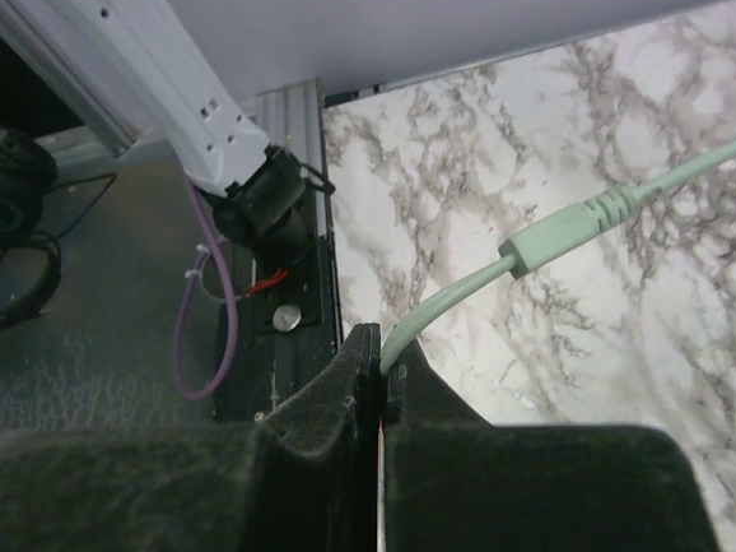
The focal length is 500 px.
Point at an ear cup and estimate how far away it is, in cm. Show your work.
Location: (21, 196)
Edges: (21, 179), (21, 233)
Span in pixels = 233 - 179 = 54 px
Physical span ≈ 7.0 cm
Depth = focal length · physical span / span in pixels = 500 · 7.0 / 54 = 64.8 cm
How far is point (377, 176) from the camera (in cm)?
59.5
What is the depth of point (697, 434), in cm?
38.6
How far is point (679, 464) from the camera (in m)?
0.032
